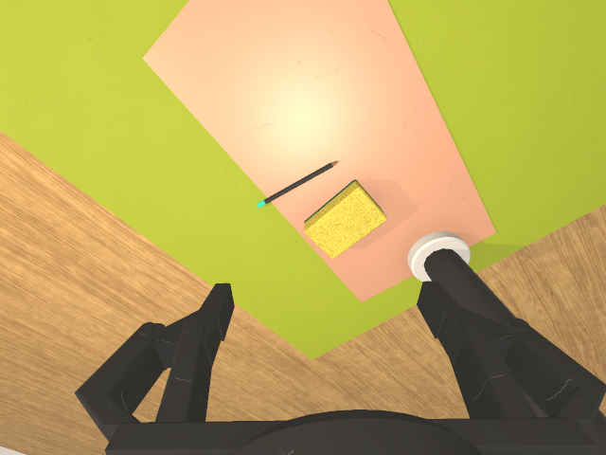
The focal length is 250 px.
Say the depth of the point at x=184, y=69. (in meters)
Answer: 0.290 m
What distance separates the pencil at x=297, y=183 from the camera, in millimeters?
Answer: 347 mm
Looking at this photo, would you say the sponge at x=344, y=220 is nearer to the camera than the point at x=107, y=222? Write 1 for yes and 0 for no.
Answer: 1
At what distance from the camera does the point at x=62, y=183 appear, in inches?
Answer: 49.2 in
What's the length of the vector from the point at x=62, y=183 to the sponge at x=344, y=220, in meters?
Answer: 1.561 m
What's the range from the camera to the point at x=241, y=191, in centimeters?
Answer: 36.3 cm
